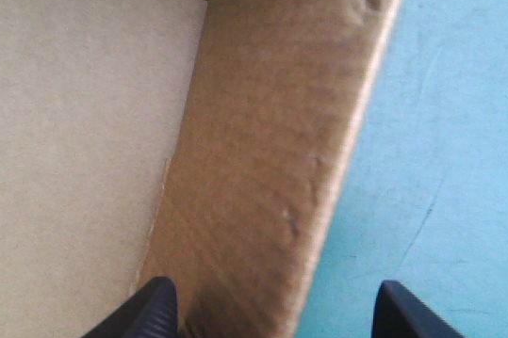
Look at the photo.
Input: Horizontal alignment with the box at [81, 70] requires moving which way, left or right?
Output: The box at [81, 70]? left.
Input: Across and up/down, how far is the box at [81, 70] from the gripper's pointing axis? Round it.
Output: Go 8 centimetres left and 5 centimetres up.
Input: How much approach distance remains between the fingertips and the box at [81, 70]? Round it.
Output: 9 centimetres or so.
